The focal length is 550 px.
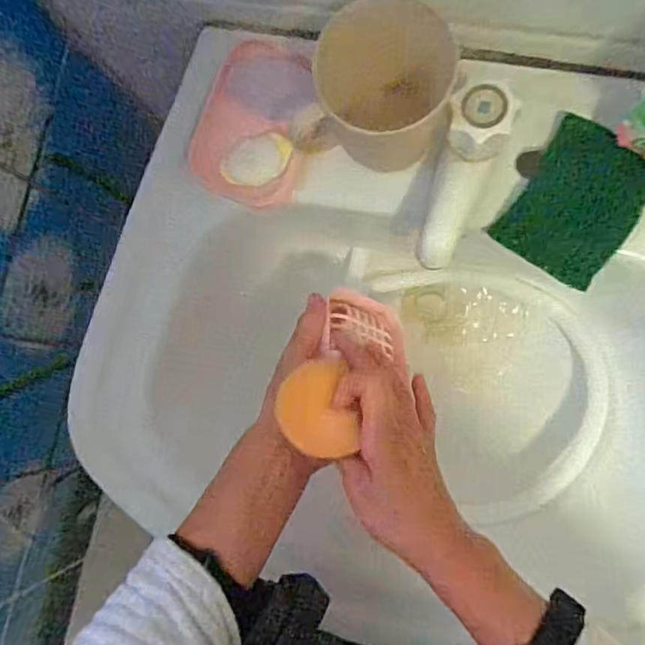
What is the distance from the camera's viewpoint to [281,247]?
0.563 m

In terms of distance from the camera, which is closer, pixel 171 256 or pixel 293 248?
pixel 171 256

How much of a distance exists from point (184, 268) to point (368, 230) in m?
0.209

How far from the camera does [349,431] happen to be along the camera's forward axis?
38.0 centimetres

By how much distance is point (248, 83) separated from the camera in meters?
0.449

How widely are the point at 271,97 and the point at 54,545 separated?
59.9cm

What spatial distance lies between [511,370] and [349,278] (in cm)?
18.6

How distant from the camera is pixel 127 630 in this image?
295mm

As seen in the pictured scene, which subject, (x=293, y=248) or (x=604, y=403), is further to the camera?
(x=293, y=248)

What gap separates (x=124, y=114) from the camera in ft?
2.039

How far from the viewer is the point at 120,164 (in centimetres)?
63.5

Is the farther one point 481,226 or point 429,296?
point 429,296

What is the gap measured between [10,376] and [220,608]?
371 mm

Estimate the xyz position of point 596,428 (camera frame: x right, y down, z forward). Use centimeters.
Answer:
(24.5, 9.5, 48.9)

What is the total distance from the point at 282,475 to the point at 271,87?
314 millimetres

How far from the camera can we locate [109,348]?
46.7 cm

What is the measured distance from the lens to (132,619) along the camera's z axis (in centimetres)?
29.9

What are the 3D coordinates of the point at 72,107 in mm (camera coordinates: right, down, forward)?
(-255, -219, 556)

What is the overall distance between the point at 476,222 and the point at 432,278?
135 mm

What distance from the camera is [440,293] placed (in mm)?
568

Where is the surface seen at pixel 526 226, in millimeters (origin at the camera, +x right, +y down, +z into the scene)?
(160, -75, 428)

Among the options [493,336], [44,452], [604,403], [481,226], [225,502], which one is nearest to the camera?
[225,502]

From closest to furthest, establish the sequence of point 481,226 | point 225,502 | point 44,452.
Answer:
1. point 225,502
2. point 481,226
3. point 44,452
